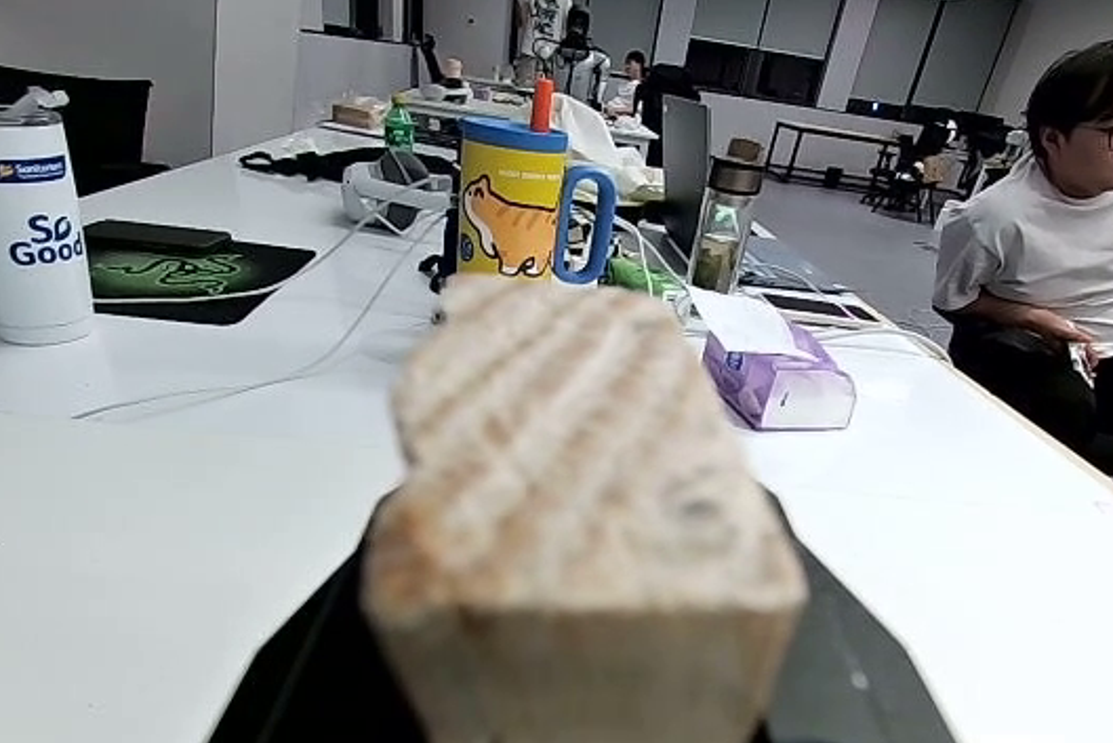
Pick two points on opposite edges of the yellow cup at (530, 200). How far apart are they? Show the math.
True size ≈ 13.0 cm
Edge pixels: (461, 194), (614, 208)
Size in pixels = sqrt((614 - 461)^2 + (208 - 194)^2) = 154 px
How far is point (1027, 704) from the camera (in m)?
0.318
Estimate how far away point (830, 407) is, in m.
0.553
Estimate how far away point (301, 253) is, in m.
0.801
